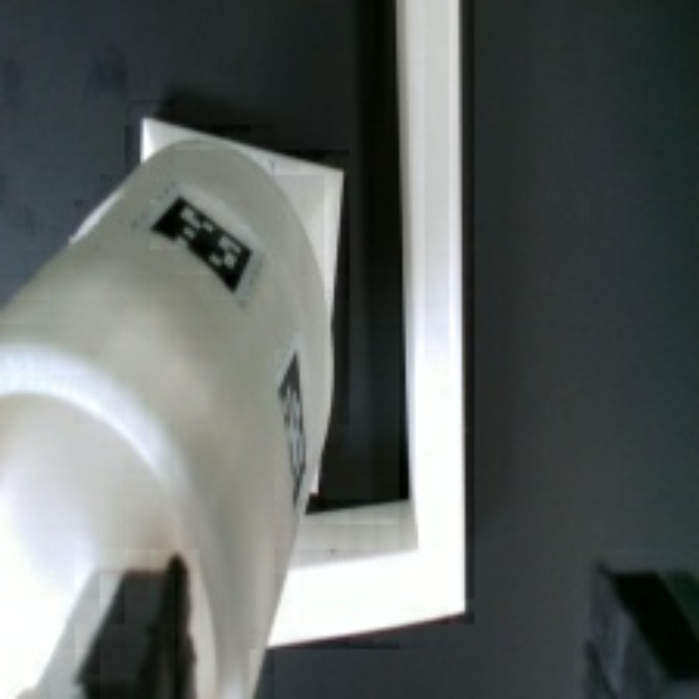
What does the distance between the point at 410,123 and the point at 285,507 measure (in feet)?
0.361

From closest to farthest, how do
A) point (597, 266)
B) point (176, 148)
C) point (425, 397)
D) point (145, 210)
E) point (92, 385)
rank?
1. point (92, 385)
2. point (145, 210)
3. point (176, 148)
4. point (425, 397)
5. point (597, 266)

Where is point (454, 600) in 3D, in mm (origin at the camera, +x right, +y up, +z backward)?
(46, -66, -226)

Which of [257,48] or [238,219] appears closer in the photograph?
[238,219]

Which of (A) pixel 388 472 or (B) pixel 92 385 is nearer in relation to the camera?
(B) pixel 92 385

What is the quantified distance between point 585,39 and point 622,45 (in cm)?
1.8

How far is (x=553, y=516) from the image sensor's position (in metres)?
0.252

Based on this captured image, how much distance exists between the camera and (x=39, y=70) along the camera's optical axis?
0.213 metres

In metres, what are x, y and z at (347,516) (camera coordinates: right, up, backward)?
(-0.003, -0.047, -0.241)

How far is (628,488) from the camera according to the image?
0.253 metres

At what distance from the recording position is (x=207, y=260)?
115 millimetres

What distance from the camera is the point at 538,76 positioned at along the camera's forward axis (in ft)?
0.733

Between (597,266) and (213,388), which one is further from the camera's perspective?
(597,266)

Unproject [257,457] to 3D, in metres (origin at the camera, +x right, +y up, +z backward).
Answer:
(-0.021, -0.013, -0.104)

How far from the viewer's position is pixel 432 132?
19.4 centimetres

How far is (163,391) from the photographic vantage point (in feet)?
0.288

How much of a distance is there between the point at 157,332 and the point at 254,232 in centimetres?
4.8

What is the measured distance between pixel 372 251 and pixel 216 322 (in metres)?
0.133

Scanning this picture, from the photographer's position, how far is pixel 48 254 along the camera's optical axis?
0.732 ft

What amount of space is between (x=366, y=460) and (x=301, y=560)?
4.3 cm

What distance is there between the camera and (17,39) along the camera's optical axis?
0.692ft

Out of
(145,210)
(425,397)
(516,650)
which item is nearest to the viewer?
(145,210)

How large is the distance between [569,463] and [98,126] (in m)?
0.239
